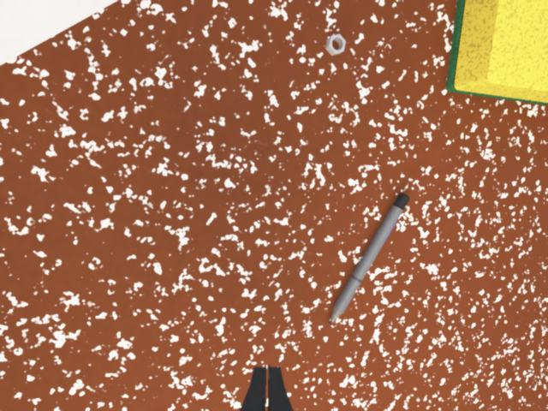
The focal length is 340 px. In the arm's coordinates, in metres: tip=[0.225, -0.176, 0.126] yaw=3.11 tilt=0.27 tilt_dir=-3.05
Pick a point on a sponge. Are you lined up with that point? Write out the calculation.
Sponge: pixel (500, 50)
Where the gripper would land: (232, 288)
Gap right in the image ≈ 0.146 m
Gap up in the image ≈ 0.142 m
Image right, in the arm's axes = (cos(yaw), sin(yaw)) = (cos(3.11), sin(3.11)) = (-1.000, 0.032)
Image up, in the arm's axes = (-sin(yaw), cos(yaw)) = (-0.032, -1.000)
Move = gap right × image right + gap up × image up = 0.146 × (-1.000, 0.032) + 0.142 × (-0.032, -1.000) = (-0.151, -0.137) m
Goal = tip + move = (0.225, -0.176) + (-0.151, -0.137) = (0.074, -0.313) m
Distance to move = √((-0.151)² + (-0.137)²) = 0.204 m
Lined up (within 0.02 m)? 0.204 ≥ 0.02, so no
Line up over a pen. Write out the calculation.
Pen: pixel (369, 256)
Where the gripper would land: (232, 288)
Gap right in the image ≈ 0.089 m
Gap up in the image ≈ 0.017 m
Image right, in the arm's axes = (cos(yaw), sin(yaw)) = (cos(3.11), sin(3.11)) = (-1.000, 0.032)
Image up, in the arm's axes = (-sin(yaw), cos(yaw)) = (-0.032, -1.000)
Move = gap right × image right + gap up × image up = 0.089 × (-1.000, 0.032) + 0.017 × (-0.032, -1.000) = (-0.090, -0.014) m
Goal = tip + move = (0.225, -0.176) + (-0.090, -0.014) = (0.135, -0.190) m
Distance to move = √((-0.090)² + (-0.014)²) = 0.091 m
Lined up before the move (within 0.02 m)? 0.091 ≥ 0.02, so no
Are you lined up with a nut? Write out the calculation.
Nut: pixel (340, 42)
Where the gripper would land: (232, 288)
Gap right in the image ≈ 0.062 m
Gap up in the image ≈ 0.146 m
Image right, in the arm's axes = (cos(yaw), sin(yaw)) = (cos(3.11), sin(3.11)) = (-1.000, 0.032)
Image up, in the arm's axes = (-sin(yaw), cos(yaw)) = (-0.032, -1.000)
Move = gap right × image right + gap up × image up = 0.062 × (-1.000, 0.032) + 0.146 × (-0.032, -1.000) = (-0.067, -0.144) m
Goal = tip + move = (0.225, -0.176) + (-0.067, -0.144) = (0.158, -0.320) m
Distance to move = √((-0.067)² + (-0.144)²) = 0.159 m
Lined up (within 0.02 m)? 0.159 ≥ 0.02, so no
